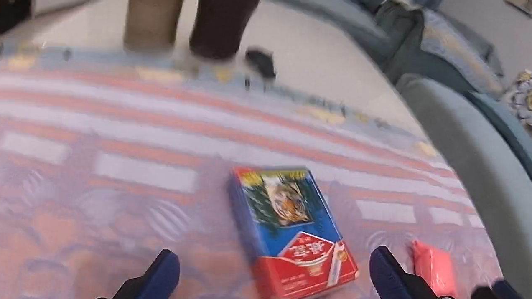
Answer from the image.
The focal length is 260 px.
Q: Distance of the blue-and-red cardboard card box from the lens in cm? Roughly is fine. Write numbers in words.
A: fifteen centimetres
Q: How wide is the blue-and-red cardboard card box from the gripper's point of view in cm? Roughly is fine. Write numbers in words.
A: six centimetres
